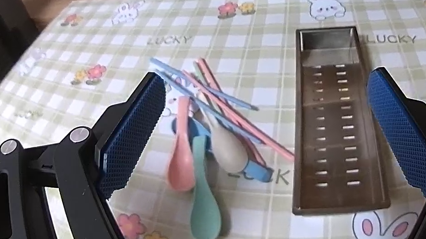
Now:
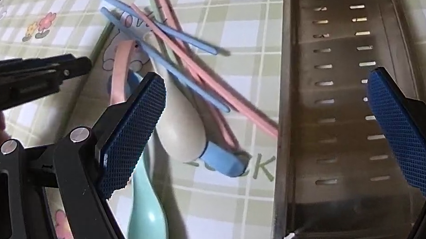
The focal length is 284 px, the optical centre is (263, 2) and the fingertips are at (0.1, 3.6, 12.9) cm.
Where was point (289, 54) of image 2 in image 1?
[299, 110]
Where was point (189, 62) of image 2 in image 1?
[230, 112]
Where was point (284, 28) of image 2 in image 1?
[297, 93]
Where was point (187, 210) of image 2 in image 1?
[232, 205]
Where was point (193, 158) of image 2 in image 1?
[239, 170]
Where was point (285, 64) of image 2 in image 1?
[297, 116]
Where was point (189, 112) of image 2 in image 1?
[236, 142]
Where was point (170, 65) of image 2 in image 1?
[216, 113]
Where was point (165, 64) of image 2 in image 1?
[212, 112]
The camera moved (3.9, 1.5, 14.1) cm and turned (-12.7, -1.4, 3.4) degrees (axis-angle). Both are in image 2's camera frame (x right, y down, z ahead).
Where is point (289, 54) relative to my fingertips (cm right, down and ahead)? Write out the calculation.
Match in image 1: (299, 110)
Lens distortion: too large to triangulate
Depth by eye ≈ 19.5 cm
Right of the camera = (x - centre x) × depth / focal length = (289 - 263) × 19.5 / 284 = 1.8 cm
Down from the camera = (y - centre y) × depth / focal length = (54 - 2) × 19.5 / 284 = 3.6 cm
From the fingertips = (right, down, depth) - fingertips = (1.8, 3.6, 19.5) - (0.1, 3.6, 12.9) = (1.7, 0.0, 6.6) cm
Between the fingers? no
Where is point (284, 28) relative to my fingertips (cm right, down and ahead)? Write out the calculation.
Match in image 1: (297, 93)
Lens distortion: too large to triangulate
Depth by eye ≈ 21.2 cm
Right of the camera = (x - centre x) × depth / focal length = (284 - 263) × 21.2 / 284 = 1.6 cm
Down from the camera = (y - centre y) × depth / focal length = (28 - 2) × 21.2 / 284 = 1.9 cm
From the fingertips = (right, down, depth) - fingertips = (1.6, 1.9, 21.2) - (0.1, 3.6, 12.9) = (1.5, -1.7, 8.3) cm
Between the fingers? no
